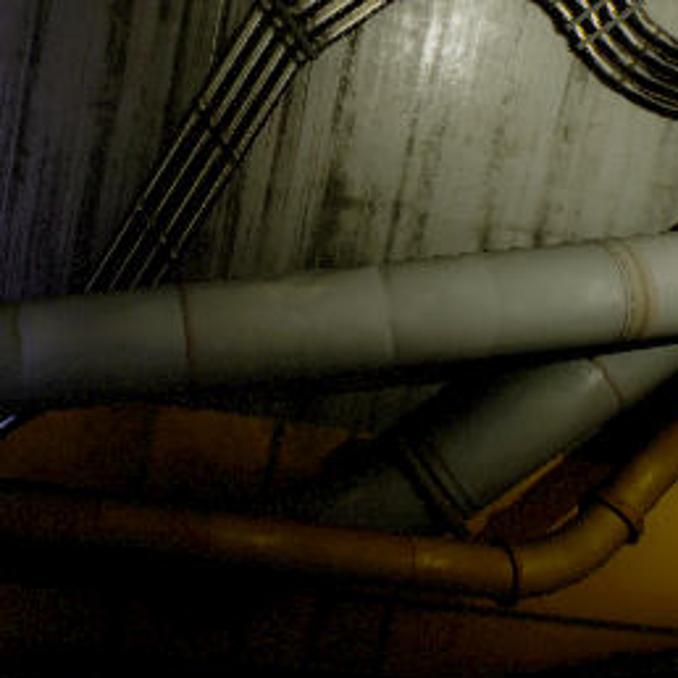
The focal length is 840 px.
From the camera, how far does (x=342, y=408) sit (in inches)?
203

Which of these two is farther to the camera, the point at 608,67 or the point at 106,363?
the point at 608,67

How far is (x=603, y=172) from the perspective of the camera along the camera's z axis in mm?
5156

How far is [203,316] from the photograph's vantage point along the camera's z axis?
3.59 m

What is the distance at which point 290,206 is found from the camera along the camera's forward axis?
4740mm

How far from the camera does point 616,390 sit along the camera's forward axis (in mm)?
4699

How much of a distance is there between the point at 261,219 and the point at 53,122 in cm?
128

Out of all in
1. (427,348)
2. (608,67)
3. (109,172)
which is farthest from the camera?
(608,67)

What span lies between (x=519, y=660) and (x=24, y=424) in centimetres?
347

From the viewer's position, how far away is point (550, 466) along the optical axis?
5.62 meters

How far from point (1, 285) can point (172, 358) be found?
1.51 meters

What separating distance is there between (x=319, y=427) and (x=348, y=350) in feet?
4.87

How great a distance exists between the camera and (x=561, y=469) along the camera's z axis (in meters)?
5.64

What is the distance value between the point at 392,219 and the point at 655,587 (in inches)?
118

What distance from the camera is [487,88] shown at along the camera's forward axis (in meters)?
4.84

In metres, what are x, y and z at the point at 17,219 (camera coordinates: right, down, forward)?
(-1.77, -0.66, 4.37)

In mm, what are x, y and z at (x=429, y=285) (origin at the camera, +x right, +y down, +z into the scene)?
(378, -262, 3828)

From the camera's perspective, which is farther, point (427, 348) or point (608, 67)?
point (608, 67)

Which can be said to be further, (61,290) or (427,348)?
(61,290)

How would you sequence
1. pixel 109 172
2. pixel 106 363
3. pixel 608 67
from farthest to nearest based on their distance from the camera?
1. pixel 608 67
2. pixel 109 172
3. pixel 106 363

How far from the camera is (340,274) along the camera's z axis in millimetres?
3817

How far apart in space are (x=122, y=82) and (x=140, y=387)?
177cm

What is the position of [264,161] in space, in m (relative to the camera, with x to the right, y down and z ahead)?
(-0.43, -1.01, 4.63)
